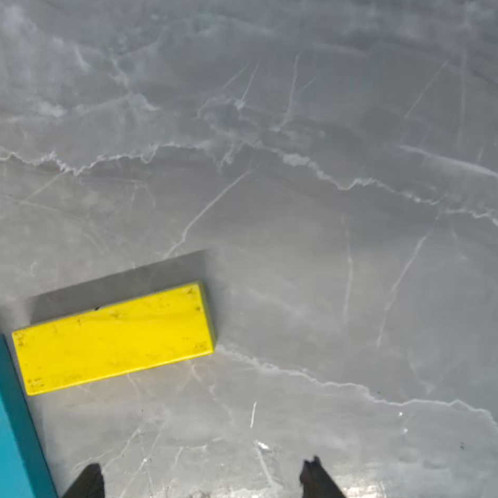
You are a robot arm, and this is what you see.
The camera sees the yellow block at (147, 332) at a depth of 15 centimeters.
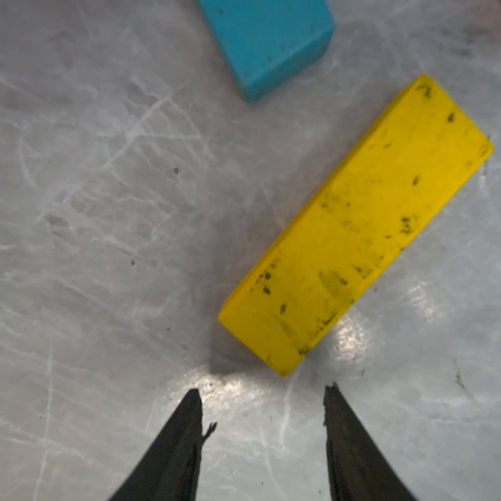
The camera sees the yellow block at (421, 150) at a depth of 8 centimeters.
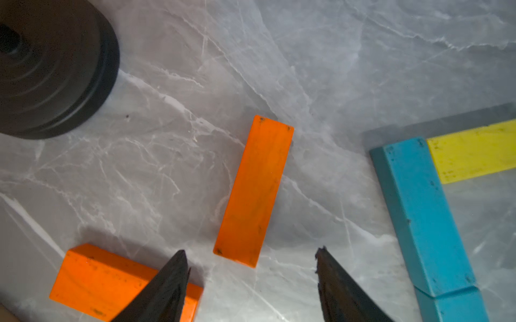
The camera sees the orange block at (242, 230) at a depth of 12 centimeters.
